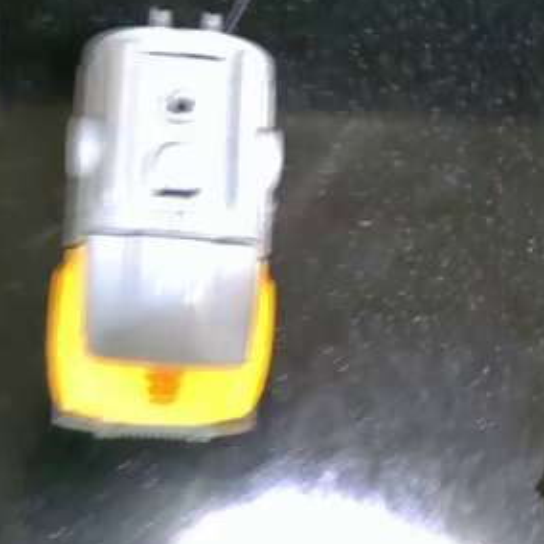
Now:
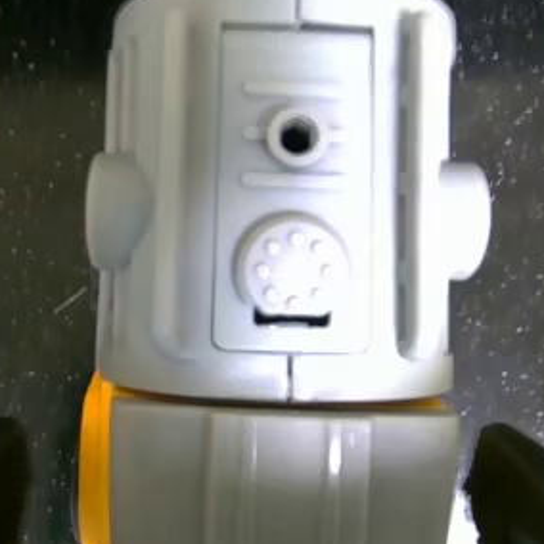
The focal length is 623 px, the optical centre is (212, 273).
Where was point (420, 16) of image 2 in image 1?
[245, 53]
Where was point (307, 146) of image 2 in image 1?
[187, 111]
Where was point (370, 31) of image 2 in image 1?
[223, 59]
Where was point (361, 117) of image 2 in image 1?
[211, 100]
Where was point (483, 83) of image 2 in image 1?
[322, 108]
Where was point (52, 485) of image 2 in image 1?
[27, 360]
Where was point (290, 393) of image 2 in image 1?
[173, 229]
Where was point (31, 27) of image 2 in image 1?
[24, 58]
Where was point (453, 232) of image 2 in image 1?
[257, 158]
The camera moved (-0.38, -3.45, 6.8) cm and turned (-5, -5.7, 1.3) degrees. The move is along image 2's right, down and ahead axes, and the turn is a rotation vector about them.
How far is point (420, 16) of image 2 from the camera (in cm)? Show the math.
Same point in image 1: (245, 53)
Lens distortion: small
Without the rotation = (245, 53) rotated by (5, 5.7, -1.3) degrees = (304, -14)
Shift in x = 304 - 420 = -116 px
Pixels from centre = 304 - 212 = 92 px
Depth = (focal length * move right - pixels from centre * move ahead) / shift = (623 * (-0.38) - 92 * 6.8) / (-116) = (-236.74 - 625.6) / (-116) = -862.34 / (-116) = 7.4 cm
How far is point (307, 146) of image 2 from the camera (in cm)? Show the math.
Same point in image 1: (187, 111)
Lens distortion: small
Without the rotation = (187, 111) rotated by (5, 5.7, -1.3) degrees = (245, 51)
Shift in y = 51 - 146 = -95 px
Pixels from centre = 51 - 273 = -222 px
Depth = (focal length * move down - pixels from centre * move ahead) / shift = (623 * (-3.45) - (-222) * 6.8) / (-95) = (-2149.35 - (-1509.6)) / (-95) = -639.75 / (-95) = 6.7 cm
